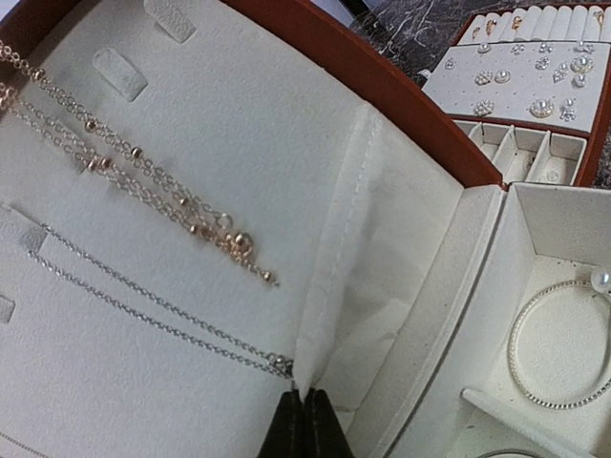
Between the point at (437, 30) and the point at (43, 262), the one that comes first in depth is the point at (43, 262).
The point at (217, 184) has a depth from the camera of 9 cm.
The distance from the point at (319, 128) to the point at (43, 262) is 9 cm.
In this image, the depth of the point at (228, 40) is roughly 9 cm.
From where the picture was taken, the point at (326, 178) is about 11 cm away.
